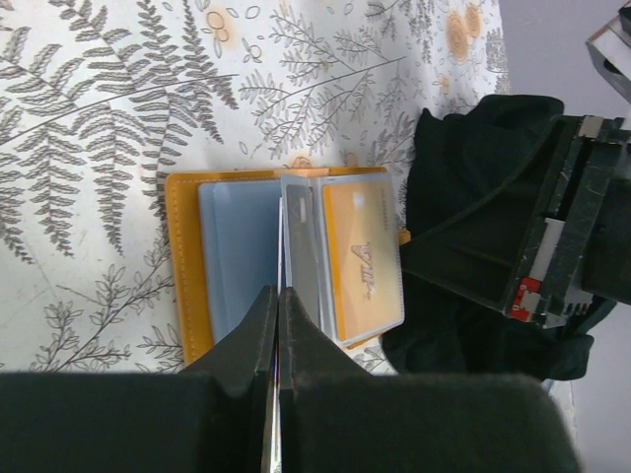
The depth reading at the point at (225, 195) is 17.7 centimeters.
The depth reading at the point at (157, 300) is 16.5 centimeters.
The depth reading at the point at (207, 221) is 17.2 centimeters.
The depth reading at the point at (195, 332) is 17.1 centimeters.
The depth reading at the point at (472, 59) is 39.0 centimeters.
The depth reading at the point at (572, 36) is 45.1 centimeters.
